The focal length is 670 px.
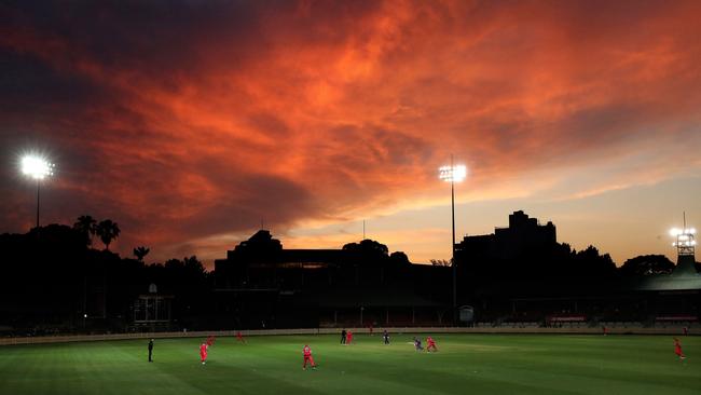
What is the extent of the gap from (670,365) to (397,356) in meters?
17.3

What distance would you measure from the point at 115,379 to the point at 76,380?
1920 millimetres

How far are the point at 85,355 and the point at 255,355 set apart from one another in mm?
13289

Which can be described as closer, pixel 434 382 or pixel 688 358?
pixel 434 382

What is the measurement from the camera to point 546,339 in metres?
67.8

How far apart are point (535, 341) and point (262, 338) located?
30639 mm

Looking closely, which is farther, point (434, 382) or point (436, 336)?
point (436, 336)

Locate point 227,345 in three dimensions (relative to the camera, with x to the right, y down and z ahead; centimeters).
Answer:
(-1146, 1376, 6256)

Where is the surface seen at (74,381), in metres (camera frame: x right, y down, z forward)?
(-13.71, 9.15, 33.53)

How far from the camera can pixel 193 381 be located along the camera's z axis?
33312mm

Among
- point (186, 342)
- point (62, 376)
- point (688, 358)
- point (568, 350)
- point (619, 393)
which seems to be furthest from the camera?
point (186, 342)

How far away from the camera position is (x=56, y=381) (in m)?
33.7

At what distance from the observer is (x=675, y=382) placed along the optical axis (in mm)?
31125

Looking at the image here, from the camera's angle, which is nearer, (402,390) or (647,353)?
(402,390)

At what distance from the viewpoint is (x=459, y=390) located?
29.0m

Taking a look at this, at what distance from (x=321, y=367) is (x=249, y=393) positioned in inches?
446

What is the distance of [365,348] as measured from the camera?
57.1 metres

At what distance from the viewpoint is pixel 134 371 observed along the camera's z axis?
38.3 m

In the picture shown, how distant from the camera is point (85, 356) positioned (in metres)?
50.4

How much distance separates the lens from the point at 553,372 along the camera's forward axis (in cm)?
3538

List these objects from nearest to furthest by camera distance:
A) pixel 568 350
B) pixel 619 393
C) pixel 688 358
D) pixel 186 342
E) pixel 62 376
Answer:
pixel 619 393 → pixel 62 376 → pixel 688 358 → pixel 568 350 → pixel 186 342

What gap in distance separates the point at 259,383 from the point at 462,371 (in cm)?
1136

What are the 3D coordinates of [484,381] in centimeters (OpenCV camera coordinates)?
(638, 874, 3203)
